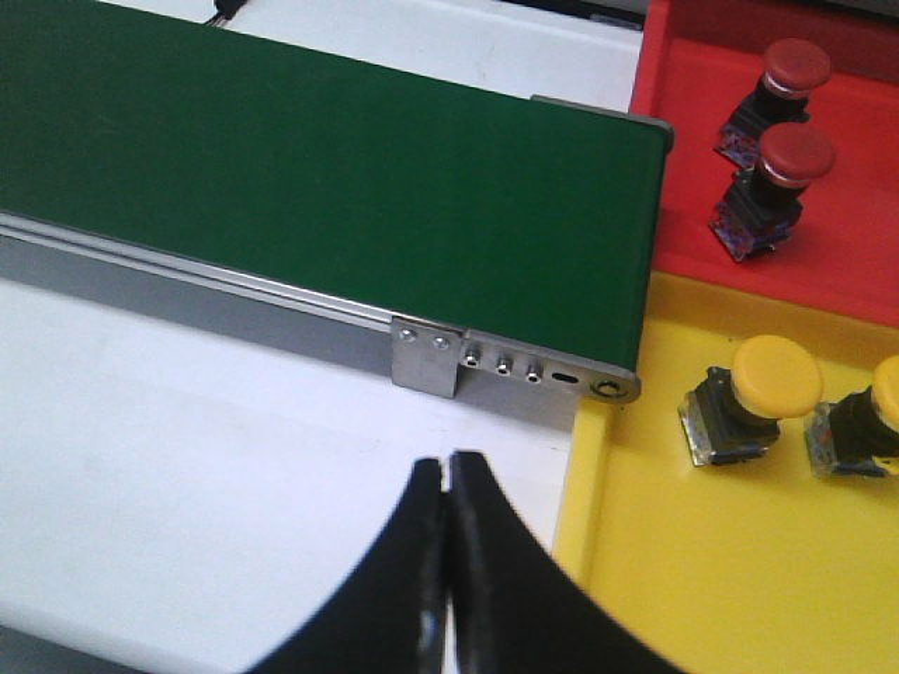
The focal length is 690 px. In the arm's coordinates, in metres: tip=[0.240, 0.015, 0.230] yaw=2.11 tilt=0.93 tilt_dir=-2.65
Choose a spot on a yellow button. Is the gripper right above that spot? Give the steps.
Yellow button: at (778, 385)
Spot straight below the gripper: (433, 666)
Offset right in the image ≈ 0.140 m
Offset up in the image ≈ 0.094 m
Image right, in the arm's axes = (cos(yaw), sin(yaw)) = (cos(2.11), sin(2.11)) = (-0.513, 0.858)
Image up, in the arm's axes = (-sin(yaw), cos(yaw)) = (-0.858, -0.513)
Move = offset right · image right + offset up · image up = 0.140 · (-0.513, 0.858) + 0.094 · (-0.858, -0.513) = (-0.152, 0.072) m
Goal = tip + move = (0.240, 0.015) + (-0.152, 0.072) = (0.088, 0.087) m
Distance to move = √((-0.152)² + 0.072²) = 0.168 m
Lined up (within 0.02 m)? 0.168 ≥ 0.02, so no
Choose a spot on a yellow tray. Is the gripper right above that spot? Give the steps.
Yellow tray: at (753, 567)
Spot straight below the gripper: (433, 666)
Offset right in the image ≈ 0.147 m
Offset up in the image ≈ 0.040 m
Image right, in the arm's axes = (cos(yaw), sin(yaw)) = (cos(2.11), sin(2.11)) = (-0.513, 0.858)
Image up, in the arm's axes = (-sin(yaw), cos(yaw)) = (-0.858, -0.513)
Move = offset right · image right + offset up · image up = 0.147 · (-0.513, 0.858) + 0.040 · (-0.858, -0.513) = (-0.110, 0.106) m
Goal = tip + move = (0.240, 0.015) + (-0.110, 0.106) = (0.130, 0.121) m
Distance to move = √((-0.110)² + 0.106²) = 0.153 m
Lined up (within 0.02 m)? 0.153 ≥ 0.02, so no
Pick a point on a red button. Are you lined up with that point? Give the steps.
Red button: at (797, 63)
Spot straight below the gripper: (433, 666)
Offset right in the image ≈ 0.199 m
Offset up in the image ≈ 0.288 m
Image right, in the arm's axes = (cos(yaw), sin(yaw)) = (cos(2.11), sin(2.11)) = (-0.513, 0.858)
Image up, in the arm's axes = (-sin(yaw), cos(yaw)) = (-0.858, -0.513)
Move = offset right · image right + offset up · image up = 0.199 · (-0.513, 0.858) + 0.288 · (-0.858, -0.513) = (-0.349, 0.023) m
Goal = tip + move = (0.240, 0.015) + (-0.349, 0.023) = (-0.109, 0.038) m
Distance to move = √((-0.349)² + 0.023²) = 0.350 m
Lined up (within 0.02 m)? 0.350 ≥ 0.02, so no
